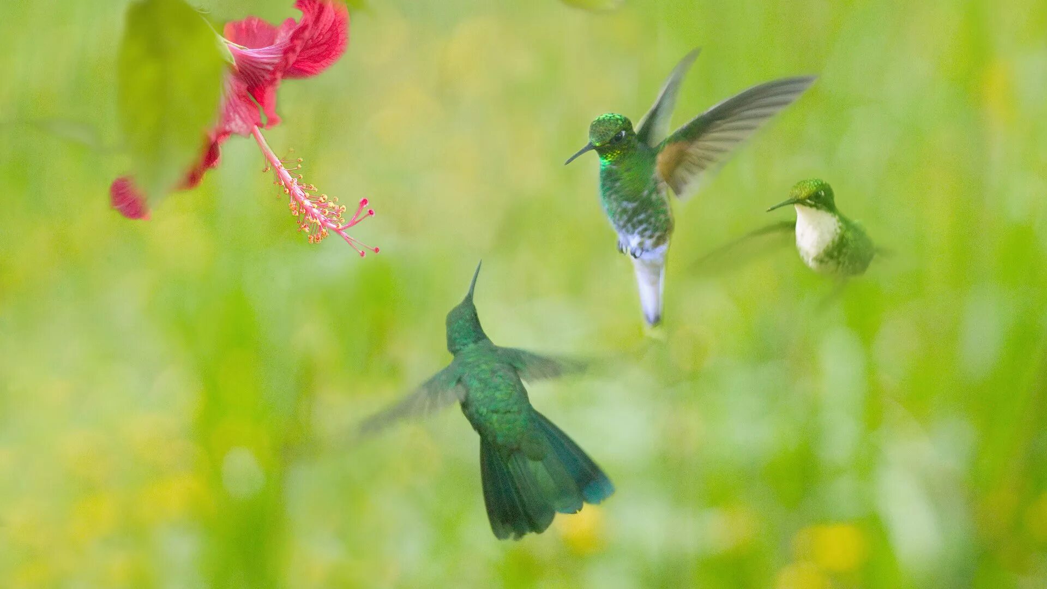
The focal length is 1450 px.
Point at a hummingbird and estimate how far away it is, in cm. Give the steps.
Pixel: (506, 428)
Endpoints: (447, 314), (560, 511)
Apparent size = sqrt((560 - 447)^2 + (511 - 314)^2) = 227 px
Physical size: about 8.2 cm
Distance from the camera = focal length * physical size / apparent size = 1450 * 8.2 / 227 = 52.4 cm
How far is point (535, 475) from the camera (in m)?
0.523
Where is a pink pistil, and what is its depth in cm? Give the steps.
Pixel: (314, 203)
Endpoints: (251, 133), (376, 253)
Apparent size = sqrt((376 - 251)^2 + (253 - 133)^2) = 173 px
Physical size: about 6.2 cm
Distance from the camera = focal length * physical size / apparent size = 1450 * 6.2 / 173 = 52.0 cm
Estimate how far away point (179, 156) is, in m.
0.364
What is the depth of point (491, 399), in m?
0.533
